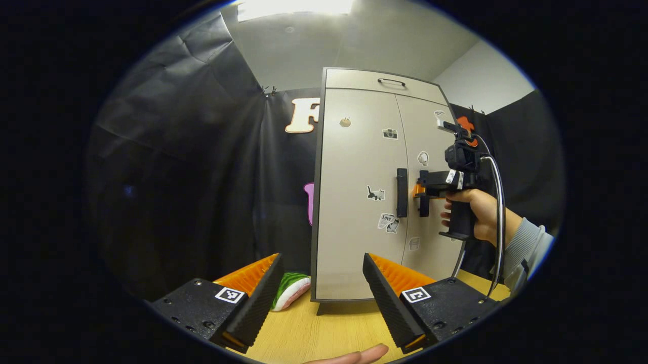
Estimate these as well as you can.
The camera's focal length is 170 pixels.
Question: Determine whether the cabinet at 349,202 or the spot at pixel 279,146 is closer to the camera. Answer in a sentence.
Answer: The cabinet at 349,202 is closest.

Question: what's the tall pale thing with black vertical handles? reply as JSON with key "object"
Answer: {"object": "cabinet"}

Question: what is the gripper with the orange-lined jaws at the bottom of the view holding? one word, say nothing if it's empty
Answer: nothing

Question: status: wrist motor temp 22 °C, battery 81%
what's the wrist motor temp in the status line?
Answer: 22 °C

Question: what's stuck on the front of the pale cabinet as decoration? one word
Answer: stickers

